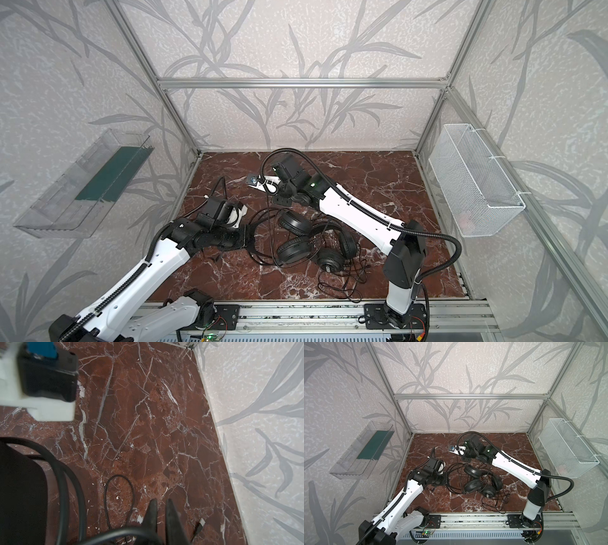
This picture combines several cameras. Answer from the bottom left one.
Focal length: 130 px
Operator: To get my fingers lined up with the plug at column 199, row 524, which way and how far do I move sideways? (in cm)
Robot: 12.3 to the right
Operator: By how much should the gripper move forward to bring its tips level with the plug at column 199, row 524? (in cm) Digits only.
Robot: 16.7
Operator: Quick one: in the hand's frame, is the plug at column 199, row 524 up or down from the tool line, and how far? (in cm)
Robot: 32.3 down
